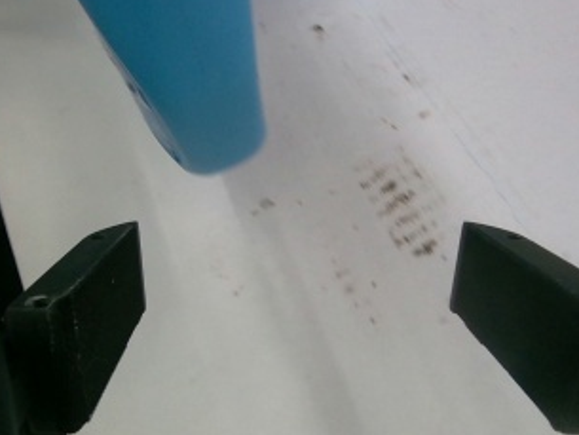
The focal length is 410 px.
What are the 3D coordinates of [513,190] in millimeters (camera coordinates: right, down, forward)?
(143, -17, 275)

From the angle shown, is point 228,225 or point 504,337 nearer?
point 504,337

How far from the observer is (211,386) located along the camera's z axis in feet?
0.768

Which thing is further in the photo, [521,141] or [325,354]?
[521,141]

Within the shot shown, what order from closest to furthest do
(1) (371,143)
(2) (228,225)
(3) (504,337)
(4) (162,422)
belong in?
(3) (504,337) → (4) (162,422) → (2) (228,225) → (1) (371,143)

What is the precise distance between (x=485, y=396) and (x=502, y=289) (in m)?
0.183

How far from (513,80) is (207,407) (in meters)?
0.297

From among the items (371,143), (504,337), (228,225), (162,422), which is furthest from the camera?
(371,143)

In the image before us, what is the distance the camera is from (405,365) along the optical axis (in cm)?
24.1

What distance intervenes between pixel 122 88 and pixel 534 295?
29.3cm

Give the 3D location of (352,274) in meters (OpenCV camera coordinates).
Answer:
(0.038, 0.035, 0.256)

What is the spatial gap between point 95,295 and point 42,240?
22.4 centimetres

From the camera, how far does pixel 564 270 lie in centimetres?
7.9

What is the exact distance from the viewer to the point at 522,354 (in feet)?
0.272

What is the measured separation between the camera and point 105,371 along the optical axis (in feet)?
0.247

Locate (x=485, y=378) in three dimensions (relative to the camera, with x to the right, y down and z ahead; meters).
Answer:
(0.110, 0.091, 0.239)

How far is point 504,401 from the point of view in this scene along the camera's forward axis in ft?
0.774

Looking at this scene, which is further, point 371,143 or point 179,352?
point 371,143

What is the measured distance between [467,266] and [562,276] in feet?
0.079

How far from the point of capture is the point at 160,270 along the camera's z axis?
25.4 cm

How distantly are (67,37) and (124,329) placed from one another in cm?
30.7

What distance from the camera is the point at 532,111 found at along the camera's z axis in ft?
0.966

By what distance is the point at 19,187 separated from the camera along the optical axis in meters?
0.269
